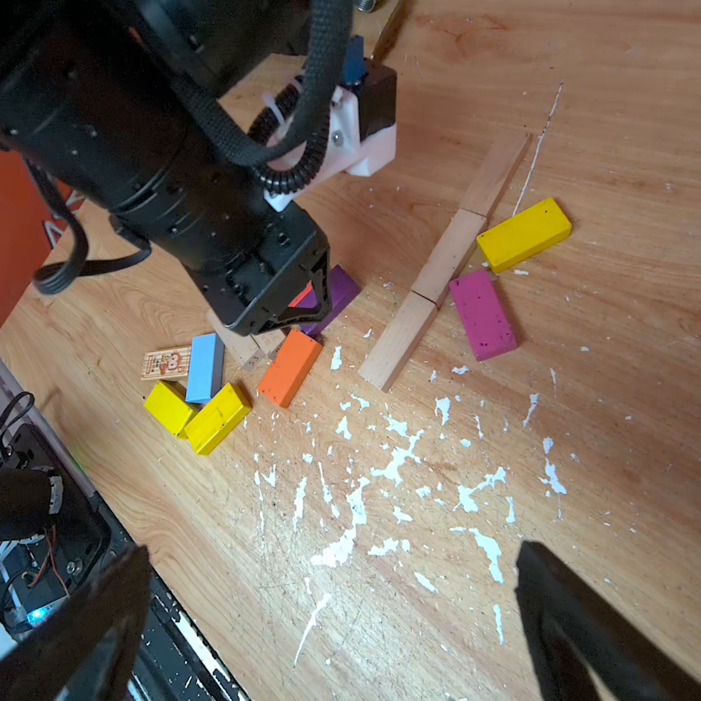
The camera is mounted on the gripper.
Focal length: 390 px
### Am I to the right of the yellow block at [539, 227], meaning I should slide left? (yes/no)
No

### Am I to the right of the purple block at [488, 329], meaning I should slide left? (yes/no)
No

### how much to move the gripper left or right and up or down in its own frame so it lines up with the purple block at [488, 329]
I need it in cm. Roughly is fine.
The gripper should go 11 centimeters right and 3 centimeters down.

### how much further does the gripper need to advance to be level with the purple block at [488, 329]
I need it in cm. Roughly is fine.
Something like 20 centimeters.

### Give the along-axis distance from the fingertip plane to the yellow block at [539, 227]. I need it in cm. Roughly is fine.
24 centimeters forward.

